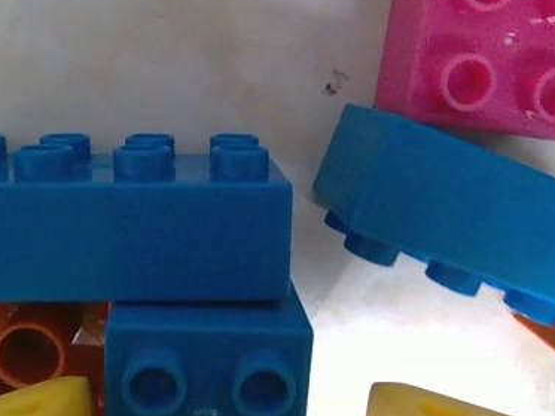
Camera-to-pink brick seen at (503, 36) range?
102 millimeters
Straight-line distance, the tilted blue brick seen at (488, 214) to the long blue brick seen at (88, 238)?
62 millimeters
For the log: distance between the small blue brick seen at (207, 406) and the orange-brown brick seen at (5, 348)?
40 millimeters
depth from camera for the orange-brown brick seen at (5, 348)
100 millimeters
From where this photo was taken, how far away is the small blue brick seen at (207, 406)?
88 millimeters
quick q: the tilted blue brick seen at (488, 214) under 200 millimeters from the cam? True or false?
true
Which is closest to the camera between the long blue brick seen at (88, 238) and the point at (15, 109)?
the long blue brick seen at (88, 238)
Distance, the pink brick seen at (503, 36) to the point at (398, 187)?
34 millimeters
